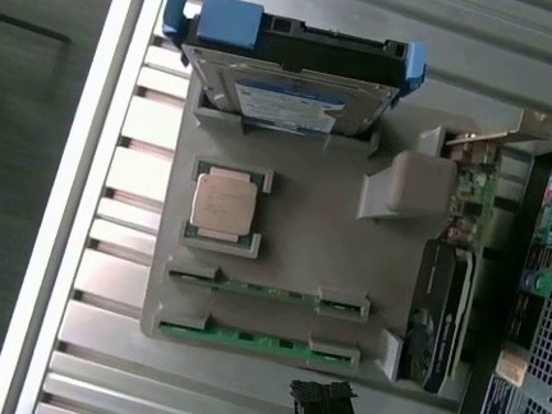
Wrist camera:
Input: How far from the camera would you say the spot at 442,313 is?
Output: 298 mm
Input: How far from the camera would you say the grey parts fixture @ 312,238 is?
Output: 371 mm
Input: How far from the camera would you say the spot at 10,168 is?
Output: 1241 mm
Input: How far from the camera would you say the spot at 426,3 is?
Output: 383 mm
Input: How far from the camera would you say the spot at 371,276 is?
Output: 369 mm
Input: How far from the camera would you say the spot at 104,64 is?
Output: 384 mm
